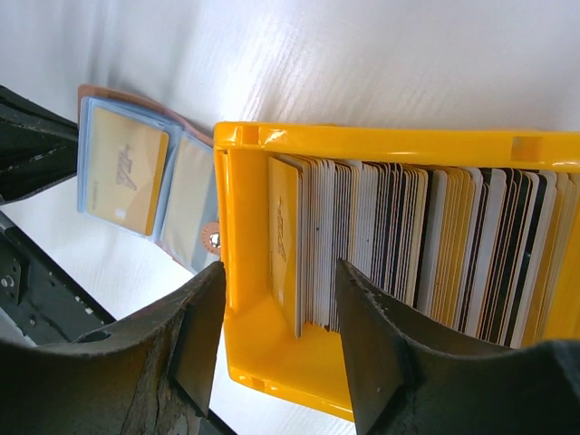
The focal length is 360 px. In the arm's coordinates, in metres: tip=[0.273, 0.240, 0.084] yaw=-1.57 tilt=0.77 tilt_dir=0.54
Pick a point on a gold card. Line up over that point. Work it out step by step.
Gold card: pixel (128, 151)
Spot straight below the gripper: (311, 247)
Gap right in the image ≈ -0.148 m
Gap up in the image ≈ 0.042 m
Image right, in the arm's axes = (cos(yaw), sin(yaw)) = (cos(-1.57), sin(-1.57)) = (0.001, -1.000)
Image up, in the arm's axes = (-sin(yaw), cos(yaw)) = (1.000, 0.001)
Move = gap right · image right + gap up · image up = -0.148 · (0.001, -1.000) + 0.042 · (1.000, 0.001) = (0.042, 0.148) m
Target = tip + move = (0.273, 0.240) + (0.042, 0.148) = (0.315, 0.388) m
Distance to move = √(0.042² + 0.148²) = 0.154 m
Lined up before the move (within 0.02 m)? 0.154 ≥ 0.02, so no
